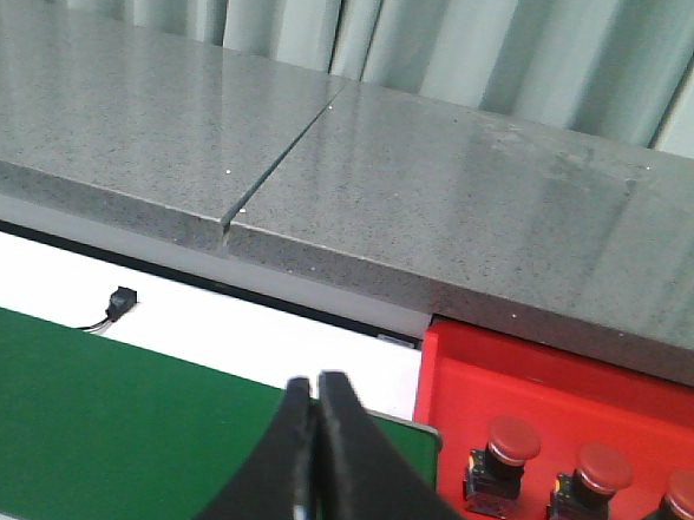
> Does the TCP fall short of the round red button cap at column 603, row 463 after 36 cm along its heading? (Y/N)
N
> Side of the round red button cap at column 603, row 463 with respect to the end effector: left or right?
right
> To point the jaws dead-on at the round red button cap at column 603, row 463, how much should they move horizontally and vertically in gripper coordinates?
right by 19.8 cm, down by 20.5 cm
